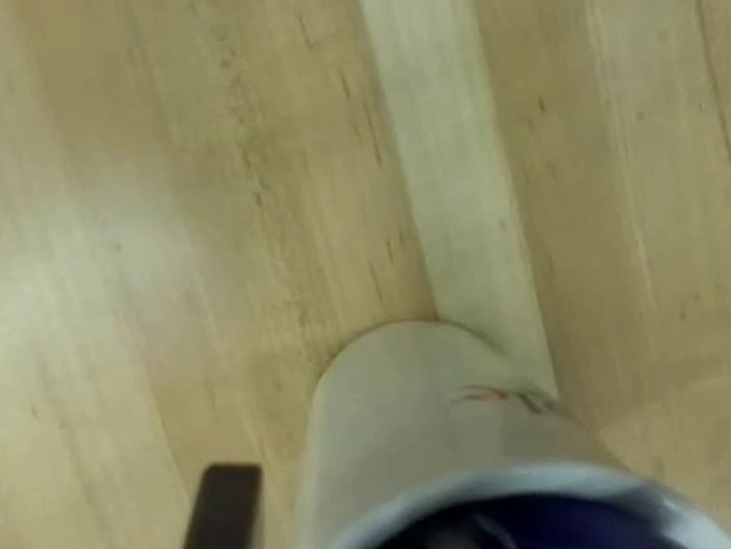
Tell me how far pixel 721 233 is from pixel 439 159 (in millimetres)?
78

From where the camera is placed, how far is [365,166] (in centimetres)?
31.7

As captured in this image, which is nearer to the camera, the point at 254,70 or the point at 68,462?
the point at 254,70

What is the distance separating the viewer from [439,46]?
311 mm

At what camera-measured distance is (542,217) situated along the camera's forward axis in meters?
0.324

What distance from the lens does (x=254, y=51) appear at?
30.8 cm

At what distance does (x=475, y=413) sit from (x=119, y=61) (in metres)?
0.137

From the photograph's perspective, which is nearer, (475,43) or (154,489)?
(475,43)

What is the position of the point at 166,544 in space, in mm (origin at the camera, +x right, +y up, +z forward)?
(-55, -75, 338)

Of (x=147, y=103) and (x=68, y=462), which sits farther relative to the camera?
(x=68, y=462)

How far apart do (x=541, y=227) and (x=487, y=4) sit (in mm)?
58

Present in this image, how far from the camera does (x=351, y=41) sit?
0.309m

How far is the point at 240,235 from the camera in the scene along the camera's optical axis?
31.9 cm

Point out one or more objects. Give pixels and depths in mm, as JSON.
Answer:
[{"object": "blue pen", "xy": [613, 548], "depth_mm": 185}]

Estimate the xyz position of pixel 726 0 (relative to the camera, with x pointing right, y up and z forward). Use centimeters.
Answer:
(8.9, 6.7, 31.4)

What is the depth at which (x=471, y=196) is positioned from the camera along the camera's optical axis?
1.053ft

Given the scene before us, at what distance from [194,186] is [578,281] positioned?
0.103 metres

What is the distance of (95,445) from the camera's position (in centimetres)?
32.9
